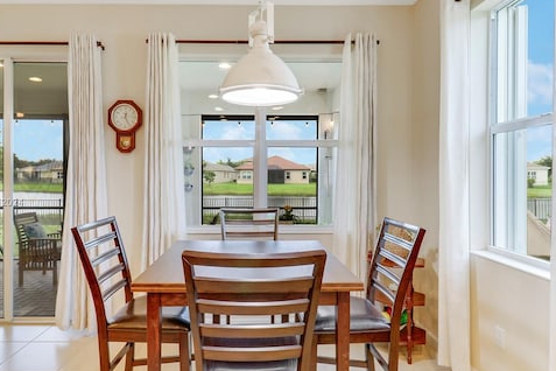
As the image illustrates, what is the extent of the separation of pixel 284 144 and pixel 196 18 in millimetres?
1257

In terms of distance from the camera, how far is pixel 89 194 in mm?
3061

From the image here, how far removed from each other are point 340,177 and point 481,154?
1.02m

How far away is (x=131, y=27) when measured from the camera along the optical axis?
3229mm

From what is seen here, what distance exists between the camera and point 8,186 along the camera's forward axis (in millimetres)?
3206

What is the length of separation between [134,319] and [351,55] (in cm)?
253

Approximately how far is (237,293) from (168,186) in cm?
201

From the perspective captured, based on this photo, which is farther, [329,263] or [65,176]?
[65,176]

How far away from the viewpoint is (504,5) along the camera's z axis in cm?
247

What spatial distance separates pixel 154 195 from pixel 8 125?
4.70 feet

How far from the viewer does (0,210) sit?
3.22 metres

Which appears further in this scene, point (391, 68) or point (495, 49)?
point (391, 68)

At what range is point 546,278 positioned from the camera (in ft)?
6.25

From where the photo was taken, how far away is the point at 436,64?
2.95 meters

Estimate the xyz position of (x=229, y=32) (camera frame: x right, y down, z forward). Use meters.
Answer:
(-0.41, -1.25, 3.28)

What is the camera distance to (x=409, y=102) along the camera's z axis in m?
3.38

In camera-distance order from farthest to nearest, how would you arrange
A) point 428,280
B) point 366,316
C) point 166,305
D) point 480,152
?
point 428,280 → point 480,152 → point 366,316 → point 166,305

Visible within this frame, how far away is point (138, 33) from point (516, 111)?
9.10ft

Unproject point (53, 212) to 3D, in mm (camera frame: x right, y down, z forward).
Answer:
(-1945, 236, 3274)

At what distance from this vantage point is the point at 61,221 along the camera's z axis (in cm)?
327

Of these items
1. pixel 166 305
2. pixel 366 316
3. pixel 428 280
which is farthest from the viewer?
pixel 428 280

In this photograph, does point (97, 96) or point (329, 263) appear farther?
point (97, 96)

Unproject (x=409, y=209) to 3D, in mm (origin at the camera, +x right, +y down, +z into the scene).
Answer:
(1080, 202, 3364)
